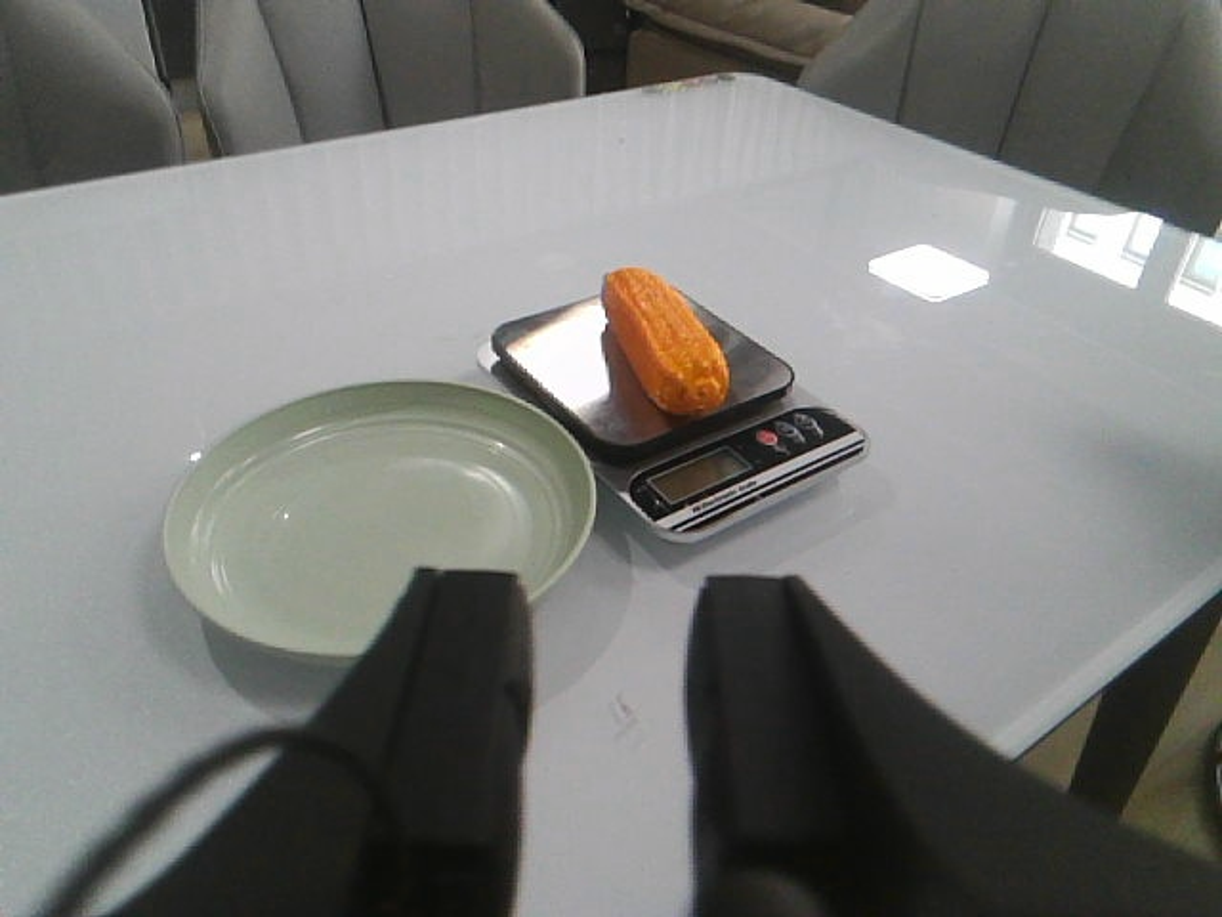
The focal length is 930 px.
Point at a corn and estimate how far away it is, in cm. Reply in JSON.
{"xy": [680, 367], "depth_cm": 47.2}
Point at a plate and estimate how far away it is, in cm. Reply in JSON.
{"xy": [302, 524], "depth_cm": 45.6}
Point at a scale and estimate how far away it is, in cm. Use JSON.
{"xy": [694, 476], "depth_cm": 47.5}
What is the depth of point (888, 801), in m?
0.070
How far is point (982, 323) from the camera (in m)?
0.670
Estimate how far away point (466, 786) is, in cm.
7.6
